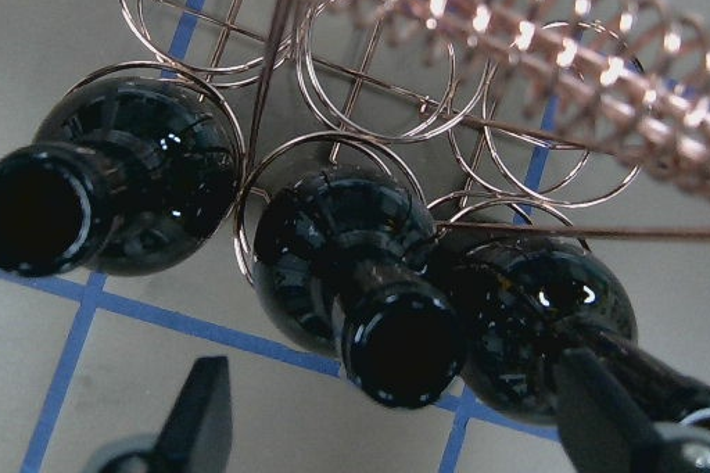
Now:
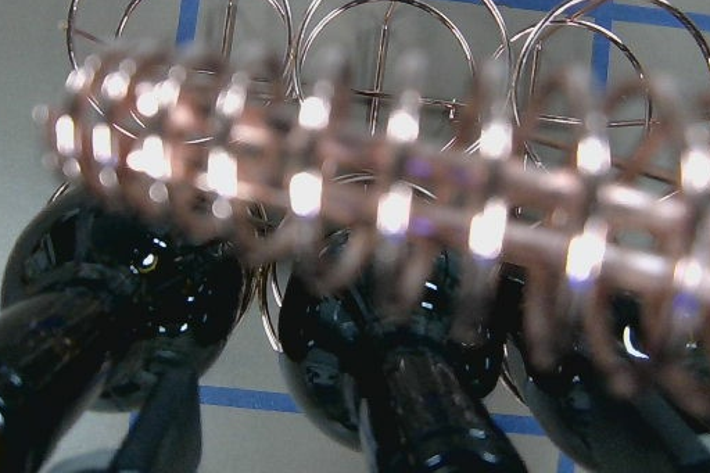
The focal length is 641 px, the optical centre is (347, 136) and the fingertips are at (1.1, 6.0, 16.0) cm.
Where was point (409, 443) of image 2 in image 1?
[371, 291]
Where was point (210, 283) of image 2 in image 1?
[209, 184]
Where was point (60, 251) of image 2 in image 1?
[86, 126]
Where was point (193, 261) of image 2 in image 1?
[200, 161]
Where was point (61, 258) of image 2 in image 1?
[89, 128]
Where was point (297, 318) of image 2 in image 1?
[274, 230]
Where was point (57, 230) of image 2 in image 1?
[83, 112]
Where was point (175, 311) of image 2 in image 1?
[178, 197]
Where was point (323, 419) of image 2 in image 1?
[282, 316]
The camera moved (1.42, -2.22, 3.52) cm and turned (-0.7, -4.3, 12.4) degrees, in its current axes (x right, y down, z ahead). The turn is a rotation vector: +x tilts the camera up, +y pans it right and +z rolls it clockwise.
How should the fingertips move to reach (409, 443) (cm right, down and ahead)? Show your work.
Match in image 1: (371, 291)
Lens distortion: small
With the camera's turn undone = (371, 291) rotated by (0.7, 4.3, -12.4) degrees = (451, 270)
Shift in y = 270 - 443 = -173 px
Pixels from centre = 270 - 136 = 134 px
Depth = (focal length * move down - pixels from centre * move ahead) / shift = (641 * (-2.22) - 134 * 3.52) / (-173) = (-1423.02 - 471.68) / (-173) = -1894.7 / (-173) = 11.0 cm
Right of the camera = (x - centre x) * depth / focal length = (409 - 347) * 11.0 / 641 = 1.1 cm
Down from the camera = (y - centre y) * depth / focal length = (443 - 136) * 11.0 / 641 = 5.3 cm
Offset = (right, down, depth) - fingertips = (1.1, 5.3, 11.0) - (1.1, 6.0, 16.0) = (0.0, -0.7, -5.0) cm
If I closed now, would that point be between the fingertips? maybe
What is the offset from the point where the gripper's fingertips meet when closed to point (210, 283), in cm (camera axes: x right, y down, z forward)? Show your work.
Match in image 1: (209, 184)
Lens distortion: small
With the camera's turn undone = (209, 184) rotated by (0.7, 4.3, -12.4) degrees = (271, 199)
Shift in y = 199 - 283 = -84 px
Pixels from centre = 199 - 136 = 63 px
Depth = (focal length * move down - pixels from centre * move ahead) / shift = (641 * (-2.22) - 63 * 3.52) / (-84) = (-1423.02 - 221.76) / (-84) = -1644.78 / (-84) = 19.6 cm
Right of the camera = (x - centre x) * depth / focal length = (210 - 347) * 19.6 / 641 = -4.2 cm
Down from the camera = (y - centre y) * depth / focal length = (283 - 136) * 19.6 / 641 = 4.5 cm
Offset = (right, down, depth) - fingertips = (-4.2, 4.5, 19.6) - (1.1, 6.0, 16.0) = (-5.3, -1.5, 3.6) cm
If I closed now, would that point be between the fingertips? no
